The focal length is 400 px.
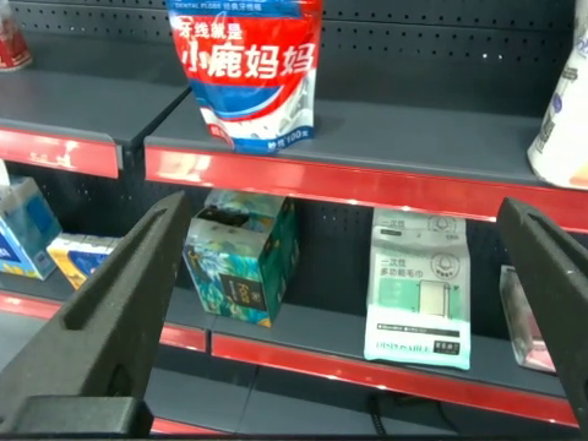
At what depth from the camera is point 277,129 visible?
0.41 m

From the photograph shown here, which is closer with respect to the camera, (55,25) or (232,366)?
(55,25)

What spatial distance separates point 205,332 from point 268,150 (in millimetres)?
381

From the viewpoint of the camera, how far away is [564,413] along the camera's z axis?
598 millimetres

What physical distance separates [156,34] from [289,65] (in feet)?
1.25

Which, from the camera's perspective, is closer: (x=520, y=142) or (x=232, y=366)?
(x=520, y=142)

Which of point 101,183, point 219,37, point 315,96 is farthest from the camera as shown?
point 101,183

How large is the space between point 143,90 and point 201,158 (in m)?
0.17

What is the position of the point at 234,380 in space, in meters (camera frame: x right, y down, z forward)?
(-0.136, 0.370, 0.932)

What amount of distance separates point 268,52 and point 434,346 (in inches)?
19.66

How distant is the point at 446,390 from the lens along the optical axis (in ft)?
2.05

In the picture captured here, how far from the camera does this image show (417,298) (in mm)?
642

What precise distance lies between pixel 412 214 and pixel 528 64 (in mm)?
292

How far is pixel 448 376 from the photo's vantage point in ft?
2.02

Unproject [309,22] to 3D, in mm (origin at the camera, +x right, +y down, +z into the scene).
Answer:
(13, -170, 349)

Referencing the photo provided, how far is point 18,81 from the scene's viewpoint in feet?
1.80

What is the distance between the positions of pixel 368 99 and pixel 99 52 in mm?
414

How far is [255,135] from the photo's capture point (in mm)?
406

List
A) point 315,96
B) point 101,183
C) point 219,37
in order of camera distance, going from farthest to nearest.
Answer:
point 101,183
point 315,96
point 219,37

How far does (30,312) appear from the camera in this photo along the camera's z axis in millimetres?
718

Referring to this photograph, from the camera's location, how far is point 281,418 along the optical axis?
0.87 meters

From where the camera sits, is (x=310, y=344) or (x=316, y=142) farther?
(x=310, y=344)

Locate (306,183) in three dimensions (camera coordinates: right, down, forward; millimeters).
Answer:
(13, -37, 410)
